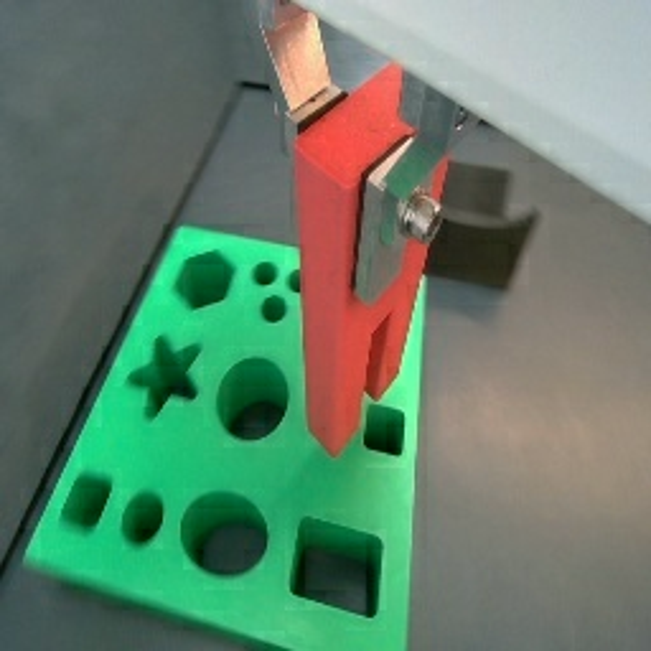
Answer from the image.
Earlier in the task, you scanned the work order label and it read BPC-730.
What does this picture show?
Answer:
A gripper is holding a red block with a notched lower end above a green board with holes of various shapes.
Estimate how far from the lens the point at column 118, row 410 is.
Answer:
Estimated at 0.29 m.
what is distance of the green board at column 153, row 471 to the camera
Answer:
It's roughly 0.27 m from the lens.
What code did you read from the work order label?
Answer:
BPC-730
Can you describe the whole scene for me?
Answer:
Your metal gripper holds a red block upright over a green board that rests on a dark grey surface. The board has cut-outs in several shapes, including a star, a hexagon, circles and squares. A dark curved piece sits on the surface behind the block.
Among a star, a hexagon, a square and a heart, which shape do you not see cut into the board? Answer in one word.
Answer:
Heart
